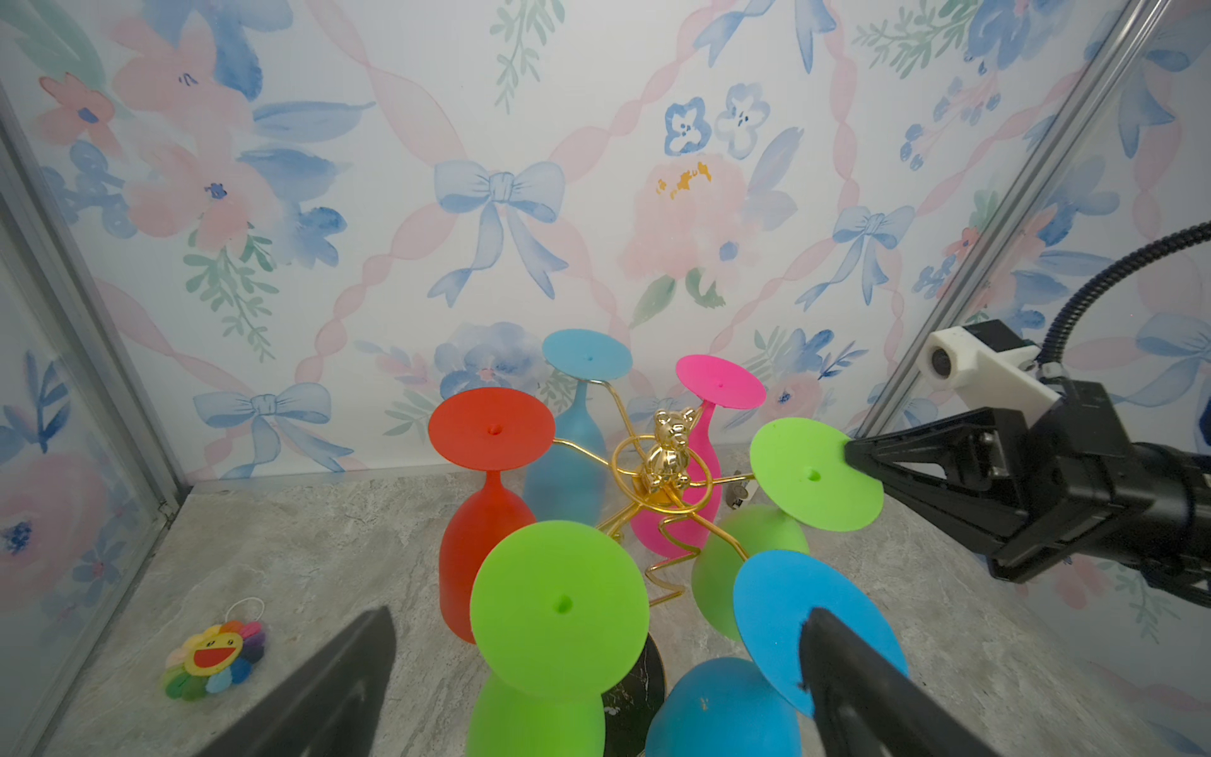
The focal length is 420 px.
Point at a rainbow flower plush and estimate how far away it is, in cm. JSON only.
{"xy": [216, 658], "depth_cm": 38.3}
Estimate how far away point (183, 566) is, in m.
0.46
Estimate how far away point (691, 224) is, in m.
0.57
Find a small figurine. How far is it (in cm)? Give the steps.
Pixel: (666, 463)
Edge pixels: (664, 484), (676, 412)
Size in the image = sqrt((676 - 664)^2 + (484 - 412)^2) = 73 px
Real size: about 4.3 cm
Distance from the camera = focal length * real size / size in the image = 420 * 4.3 / 73 = 24.7 cm
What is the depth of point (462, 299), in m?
0.53
